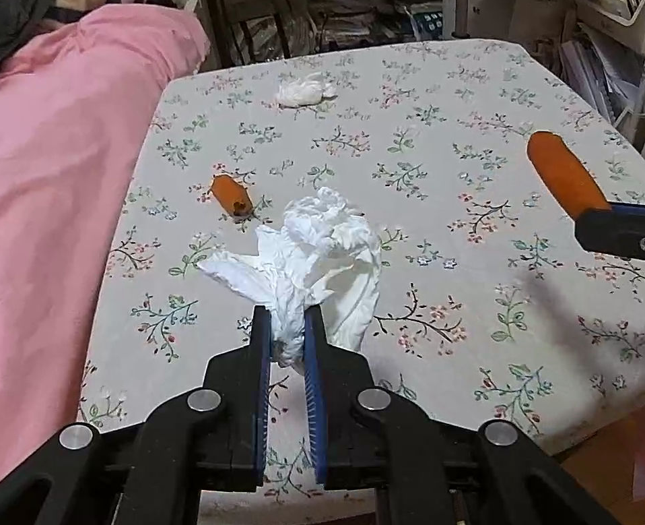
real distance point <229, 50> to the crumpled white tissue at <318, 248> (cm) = 150.1
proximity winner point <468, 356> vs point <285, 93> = point <468, 356>
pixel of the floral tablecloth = <452, 180>
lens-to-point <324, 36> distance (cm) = 142.4
